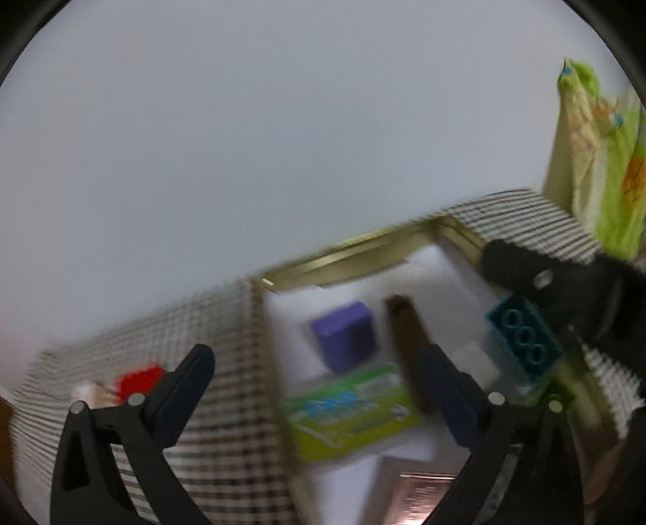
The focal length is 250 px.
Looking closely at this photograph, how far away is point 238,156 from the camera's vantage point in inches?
8.20

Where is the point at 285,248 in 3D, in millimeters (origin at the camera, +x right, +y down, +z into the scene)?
(-37, -29, 291)

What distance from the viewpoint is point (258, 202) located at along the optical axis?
0.24 meters

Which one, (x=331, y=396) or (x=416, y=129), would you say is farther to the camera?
(x=416, y=129)

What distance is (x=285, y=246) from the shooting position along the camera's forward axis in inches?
11.38

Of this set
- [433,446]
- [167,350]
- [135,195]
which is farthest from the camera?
[167,350]

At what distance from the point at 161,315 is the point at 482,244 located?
1.222 feet

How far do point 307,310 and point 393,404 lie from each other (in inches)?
4.89

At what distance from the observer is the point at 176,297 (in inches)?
11.32

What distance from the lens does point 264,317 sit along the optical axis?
23.8cm

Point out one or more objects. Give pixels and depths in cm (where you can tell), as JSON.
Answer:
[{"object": "teal brick", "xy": [523, 337], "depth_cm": 12.5}, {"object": "purple block", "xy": [345, 337], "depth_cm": 16.7}, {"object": "red brick", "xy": [139, 382], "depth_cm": 17.7}, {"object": "brown comb", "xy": [405, 343]}, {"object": "pale box", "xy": [91, 394]}, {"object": "white block", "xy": [477, 361], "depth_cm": 13.5}]

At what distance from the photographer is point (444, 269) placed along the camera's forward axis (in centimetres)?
22.2

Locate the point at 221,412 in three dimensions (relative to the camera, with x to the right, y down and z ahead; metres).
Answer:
(-0.079, 0.115, 0.171)

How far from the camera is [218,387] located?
189 millimetres

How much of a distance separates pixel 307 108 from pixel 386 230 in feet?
0.46

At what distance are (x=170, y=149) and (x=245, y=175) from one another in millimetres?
81

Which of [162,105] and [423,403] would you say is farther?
[162,105]

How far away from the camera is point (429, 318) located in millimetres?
193
